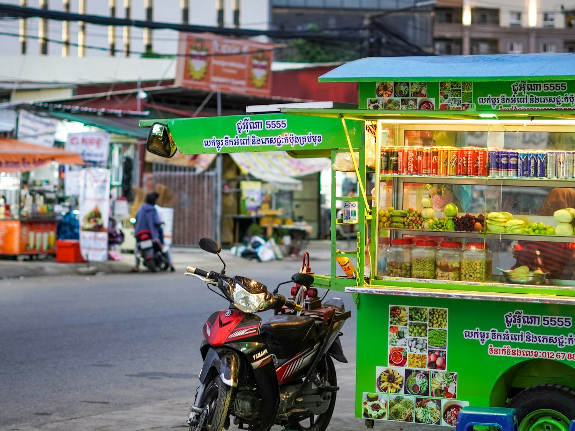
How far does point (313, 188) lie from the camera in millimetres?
32411

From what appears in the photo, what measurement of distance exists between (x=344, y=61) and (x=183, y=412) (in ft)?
130

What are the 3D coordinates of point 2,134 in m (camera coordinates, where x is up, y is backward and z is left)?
(2.00, -20.96, 7.06)

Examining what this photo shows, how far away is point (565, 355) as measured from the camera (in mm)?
5500

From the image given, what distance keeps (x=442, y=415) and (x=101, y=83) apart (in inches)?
1012

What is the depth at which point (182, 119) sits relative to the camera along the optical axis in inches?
257

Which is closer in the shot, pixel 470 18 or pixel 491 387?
pixel 491 387

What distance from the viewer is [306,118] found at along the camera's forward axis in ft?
20.3

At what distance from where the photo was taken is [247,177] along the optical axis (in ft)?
90.1

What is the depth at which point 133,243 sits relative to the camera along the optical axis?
76.6 ft

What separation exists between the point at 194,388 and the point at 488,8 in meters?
74.4

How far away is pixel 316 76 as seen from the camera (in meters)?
33.2

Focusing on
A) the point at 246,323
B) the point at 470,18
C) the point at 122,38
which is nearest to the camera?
the point at 246,323

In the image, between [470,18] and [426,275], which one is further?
[470,18]

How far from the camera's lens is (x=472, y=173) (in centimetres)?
618

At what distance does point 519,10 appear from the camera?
249ft

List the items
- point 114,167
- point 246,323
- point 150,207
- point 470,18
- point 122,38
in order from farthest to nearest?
1. point 470,18
2. point 122,38
3. point 114,167
4. point 150,207
5. point 246,323

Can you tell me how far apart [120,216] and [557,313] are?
16.9 m

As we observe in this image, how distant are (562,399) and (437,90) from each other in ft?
7.22

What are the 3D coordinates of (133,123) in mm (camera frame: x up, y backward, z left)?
(2601, -24076, 4371)

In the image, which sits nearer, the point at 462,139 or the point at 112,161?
the point at 462,139

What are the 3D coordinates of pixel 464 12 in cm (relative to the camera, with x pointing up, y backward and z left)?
(1835, -7669, -1597)

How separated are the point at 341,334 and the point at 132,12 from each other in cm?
5688
